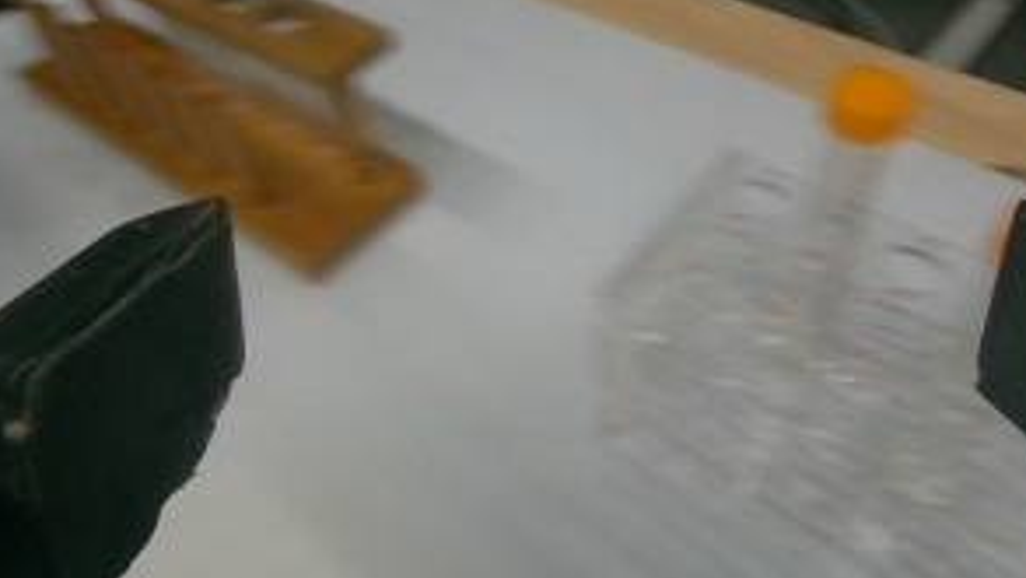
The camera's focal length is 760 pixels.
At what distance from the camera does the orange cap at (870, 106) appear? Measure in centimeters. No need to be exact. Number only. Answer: 19
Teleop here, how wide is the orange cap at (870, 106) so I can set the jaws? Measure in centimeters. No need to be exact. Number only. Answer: 2
